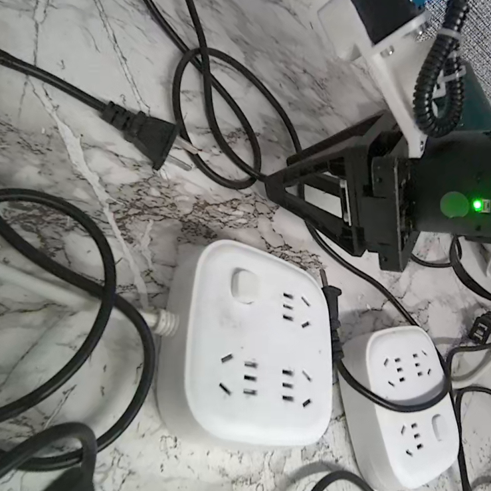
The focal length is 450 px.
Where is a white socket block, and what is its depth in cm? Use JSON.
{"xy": [244, 359], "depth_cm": 21.9}
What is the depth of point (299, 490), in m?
0.253
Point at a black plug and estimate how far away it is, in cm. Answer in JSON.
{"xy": [147, 132], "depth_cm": 24.5}
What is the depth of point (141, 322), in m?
0.198
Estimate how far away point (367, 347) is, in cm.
29.4
